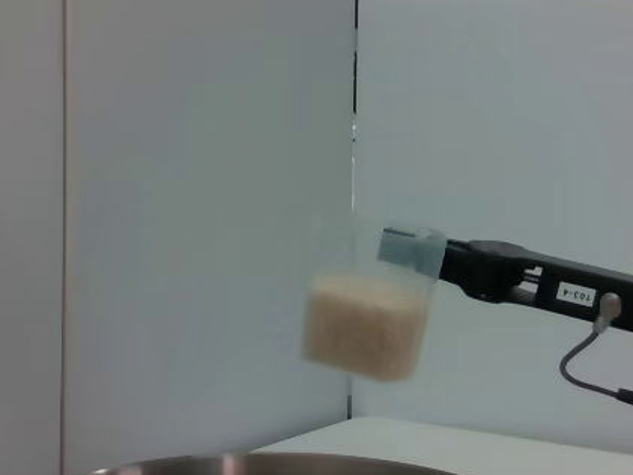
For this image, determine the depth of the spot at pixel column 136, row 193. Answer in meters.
0.689 m or so.
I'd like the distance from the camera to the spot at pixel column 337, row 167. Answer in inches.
Approximately 36.6 in.
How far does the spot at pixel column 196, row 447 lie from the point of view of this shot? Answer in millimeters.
752 mm, roughly.
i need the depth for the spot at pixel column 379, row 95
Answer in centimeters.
Around 94.3 cm.
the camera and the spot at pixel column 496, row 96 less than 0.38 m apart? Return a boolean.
false
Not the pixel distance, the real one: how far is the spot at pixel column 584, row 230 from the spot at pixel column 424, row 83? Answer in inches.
Close to 8.4 in.
